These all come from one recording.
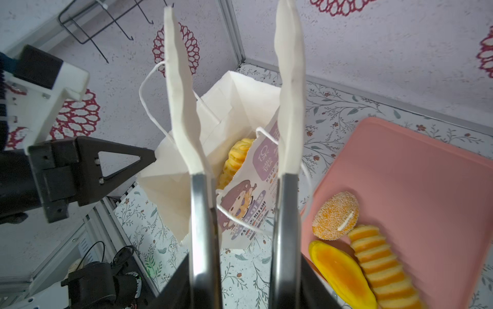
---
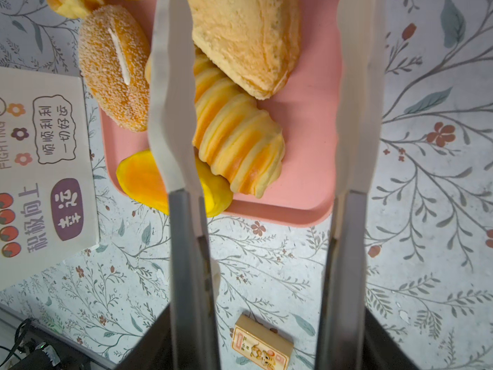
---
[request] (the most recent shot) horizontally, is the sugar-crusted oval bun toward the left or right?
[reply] left
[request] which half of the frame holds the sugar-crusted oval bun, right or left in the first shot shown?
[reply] right
